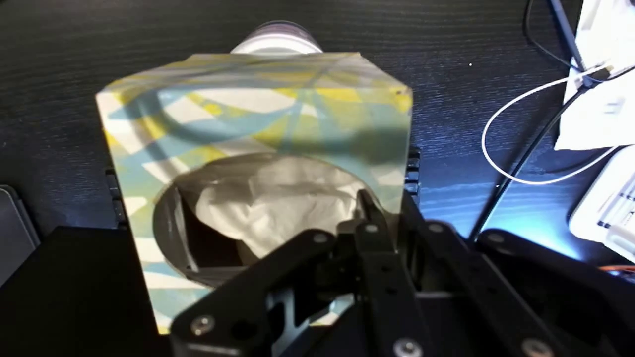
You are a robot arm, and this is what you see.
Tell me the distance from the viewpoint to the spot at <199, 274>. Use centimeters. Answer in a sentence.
It's about 16.6 cm away.
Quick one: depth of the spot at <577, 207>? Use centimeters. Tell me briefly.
Close to 61.3 cm.
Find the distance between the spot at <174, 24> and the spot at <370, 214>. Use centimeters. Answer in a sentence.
The distance is about 40.7 cm.
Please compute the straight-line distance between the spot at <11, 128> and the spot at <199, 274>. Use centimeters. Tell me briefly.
Close to 47.7 cm.
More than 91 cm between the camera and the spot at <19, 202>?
no
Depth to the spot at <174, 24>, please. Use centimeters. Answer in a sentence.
Its depth is about 43.8 cm.
